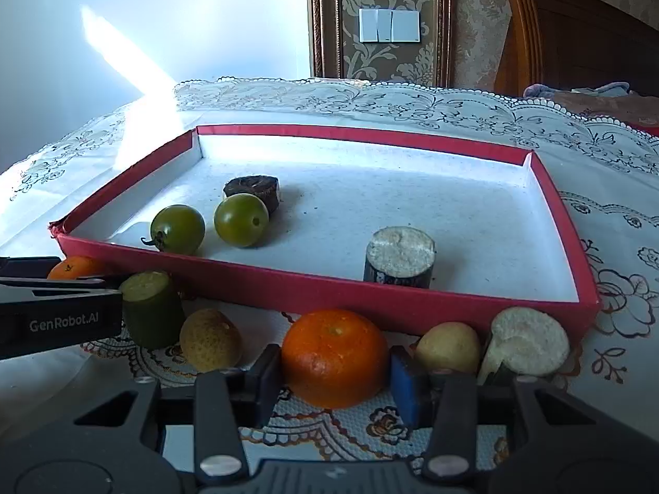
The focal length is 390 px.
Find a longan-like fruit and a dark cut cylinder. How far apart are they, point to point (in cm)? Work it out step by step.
Longan-like fruit: pixel (211, 338), depth ≈ 15.7 cm
Dark cut cylinder: pixel (400, 256), depth ≈ 18.1 cm
Gap across the image ≈ 9.0 cm
Depth gap = 18.1 − 15.7 = 2.4 cm
Total distance = √(gap across the image² + depth gap²) = √(9.0² + 2.4²) = 9.3 cm
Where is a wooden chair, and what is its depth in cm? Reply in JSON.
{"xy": [581, 40], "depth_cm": 101.2}
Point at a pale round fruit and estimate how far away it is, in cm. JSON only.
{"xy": [448, 348], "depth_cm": 14.9}
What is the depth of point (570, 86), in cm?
105.8
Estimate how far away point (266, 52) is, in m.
0.83
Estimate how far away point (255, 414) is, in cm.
9.3
